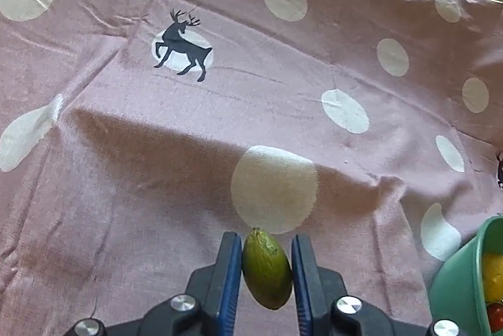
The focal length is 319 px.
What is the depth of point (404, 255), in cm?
22.8
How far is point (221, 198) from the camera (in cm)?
21.8
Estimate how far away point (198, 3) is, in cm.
34.8
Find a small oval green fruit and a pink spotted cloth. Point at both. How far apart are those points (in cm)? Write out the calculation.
Small oval green fruit: pixel (266, 273), depth ~ 11.3 cm
Pink spotted cloth: pixel (114, 135), depth ~ 19.5 cm
Gap across the image ~ 11.9 cm
Depth gap = 19.5 - 11.3 = 8.2 cm
Straight-line distance = sqrt(gap across the image**2 + depth gap**2) = sqrt(11.9**2 + 8.2**2) = 14.5 cm
